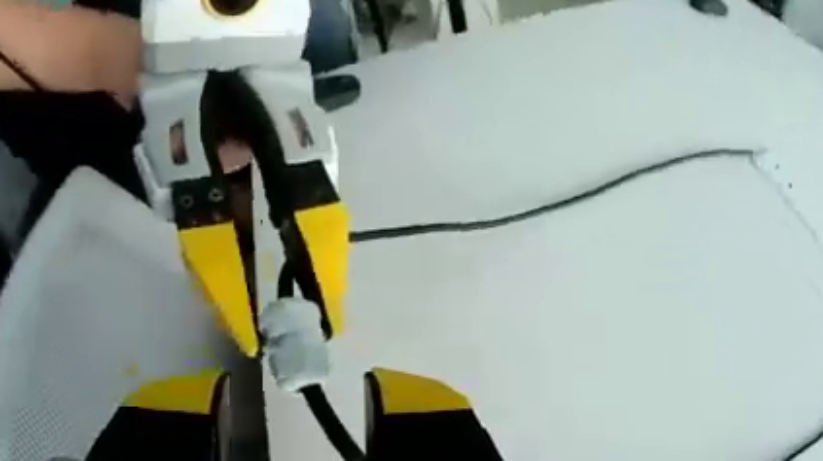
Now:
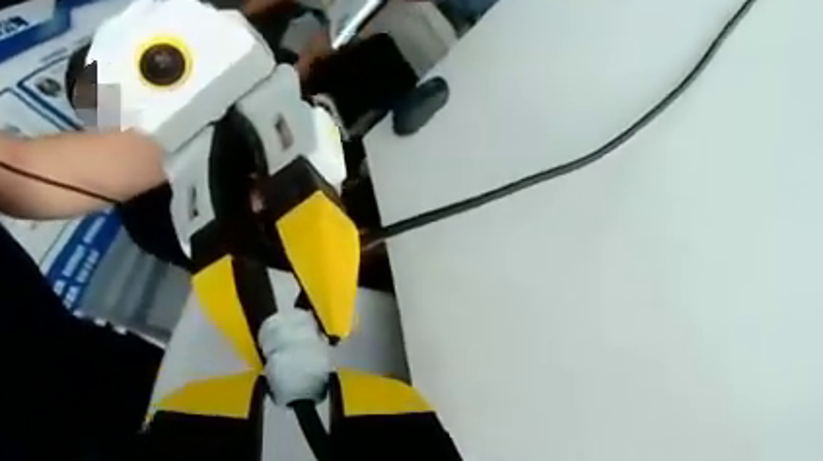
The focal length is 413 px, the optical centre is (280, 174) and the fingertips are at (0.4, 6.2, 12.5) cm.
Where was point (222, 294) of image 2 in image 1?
[220, 263]
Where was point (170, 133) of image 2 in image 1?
[165, 55]
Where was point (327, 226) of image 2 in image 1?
[343, 238]
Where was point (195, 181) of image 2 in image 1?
[181, 122]
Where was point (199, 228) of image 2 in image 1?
[187, 178]
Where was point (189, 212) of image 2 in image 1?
[172, 153]
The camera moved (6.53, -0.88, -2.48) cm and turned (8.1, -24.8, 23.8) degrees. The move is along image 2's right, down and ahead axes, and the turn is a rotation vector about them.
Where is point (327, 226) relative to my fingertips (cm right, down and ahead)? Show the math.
Same point in image 1: (343, 238)
Lens distortion: small
With the camera's turn undone = (343, 238) rotated by (-8.1, 24.8, -23.8) degrees = (595, 236)
Parallax in x = 595 - 327 = 268 px
Pixels from centre = 595 - 280 = 315 px
Depth = (focal length * move right - pixels from centre * move ahead) / parallax = (413 * 6.53 - 315 * (-2.48)) / 268 = (2696.89 - (-781.2)) / 268 = 3478.09 / 268 = 13.0 cm
Right of the camera = (x - centre x) * depth / focal length = (327 - 280) * 13.0 / 413 = 1.5 cm
Down from the camera = (y - centre y) * depth / focal length = (226 - 174) * 13.0 / 413 = 1.6 cm
From the fingertips = (right, down, depth) - fingertips = (1.5, 1.6, 13.0) - (0.4, 6.2, 12.5) = (1.1, -4.6, 0.5) cm
Between the fingers? no
